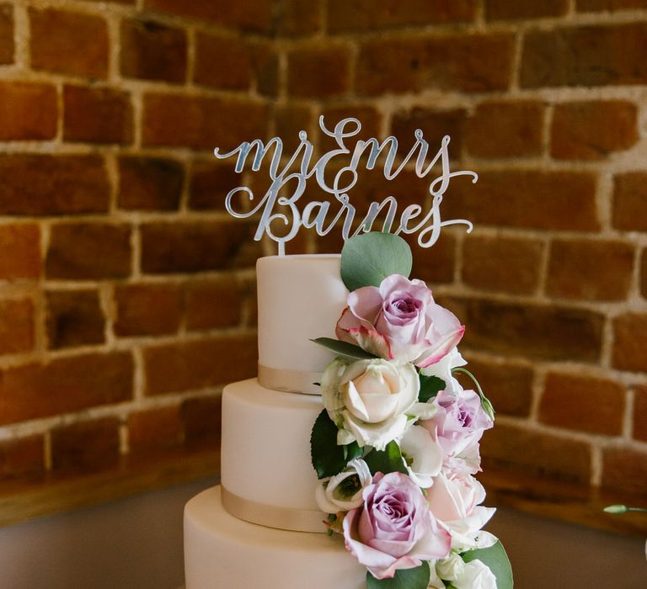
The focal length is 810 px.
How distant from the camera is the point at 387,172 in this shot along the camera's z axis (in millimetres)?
1022

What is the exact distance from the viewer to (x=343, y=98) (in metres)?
1.51

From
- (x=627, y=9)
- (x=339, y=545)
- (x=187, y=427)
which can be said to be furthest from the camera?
(x=187, y=427)

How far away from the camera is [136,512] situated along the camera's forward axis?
1.35 meters

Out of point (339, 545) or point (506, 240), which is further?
point (506, 240)

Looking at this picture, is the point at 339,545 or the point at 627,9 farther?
the point at 627,9

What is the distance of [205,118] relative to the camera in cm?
144

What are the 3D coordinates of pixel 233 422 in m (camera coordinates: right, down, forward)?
(-0.11, 0.16, 1.01)

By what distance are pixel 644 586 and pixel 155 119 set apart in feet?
3.47

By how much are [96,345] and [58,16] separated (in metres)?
0.51

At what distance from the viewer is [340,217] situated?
153 centimetres

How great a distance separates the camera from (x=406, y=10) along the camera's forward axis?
1.40m

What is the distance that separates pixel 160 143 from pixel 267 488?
667 millimetres

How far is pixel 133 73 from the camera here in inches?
52.2

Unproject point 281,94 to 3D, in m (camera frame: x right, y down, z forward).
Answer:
(-0.08, -0.39, 1.59)

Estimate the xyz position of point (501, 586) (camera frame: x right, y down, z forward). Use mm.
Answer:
(215, 353, 984)

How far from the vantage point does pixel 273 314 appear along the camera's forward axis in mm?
1012

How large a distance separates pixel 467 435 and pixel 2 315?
71 centimetres

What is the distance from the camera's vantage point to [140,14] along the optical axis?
1328mm

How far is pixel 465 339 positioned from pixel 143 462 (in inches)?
22.7

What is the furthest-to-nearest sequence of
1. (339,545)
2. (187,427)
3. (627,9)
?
1. (187,427)
2. (627,9)
3. (339,545)

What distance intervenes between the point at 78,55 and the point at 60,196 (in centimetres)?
22

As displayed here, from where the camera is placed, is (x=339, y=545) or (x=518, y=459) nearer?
(x=339, y=545)
